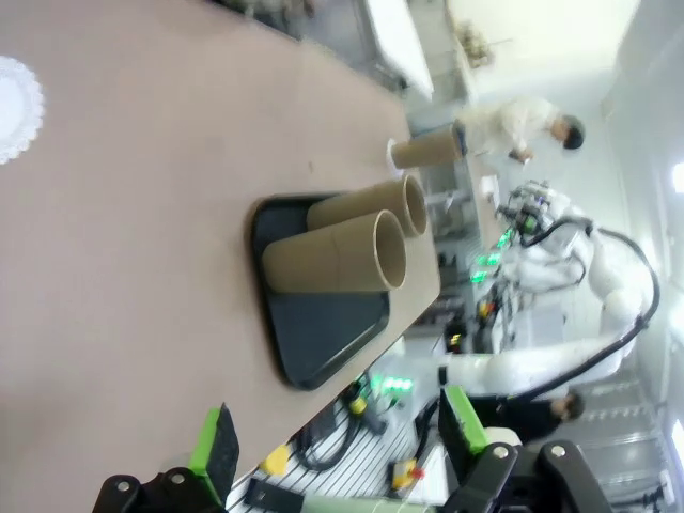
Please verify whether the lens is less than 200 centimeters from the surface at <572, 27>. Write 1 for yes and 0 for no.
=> 0
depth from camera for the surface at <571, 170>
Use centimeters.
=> 471.9 centimeters from the camera.
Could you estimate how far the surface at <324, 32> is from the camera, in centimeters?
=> The camera is 157.9 centimeters from the surface at <324, 32>.
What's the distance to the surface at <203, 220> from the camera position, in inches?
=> Roughly 15.5 inches from the viewpoint.
